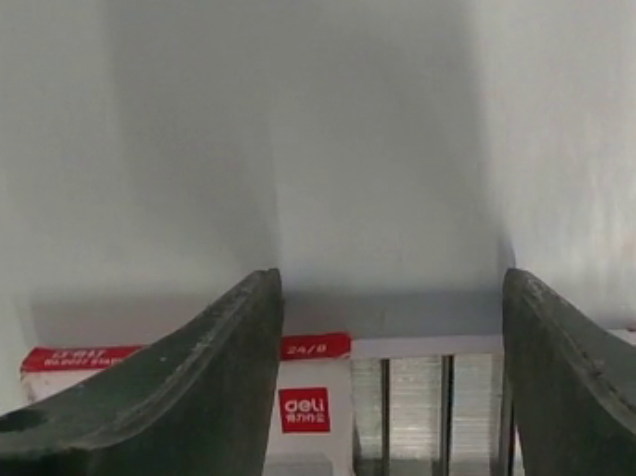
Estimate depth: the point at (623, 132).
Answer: 5.2 inches
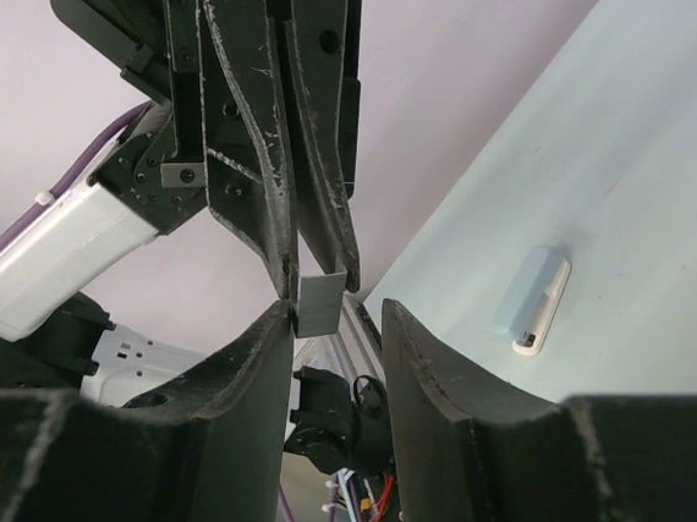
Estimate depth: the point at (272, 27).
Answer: 5.7 inches
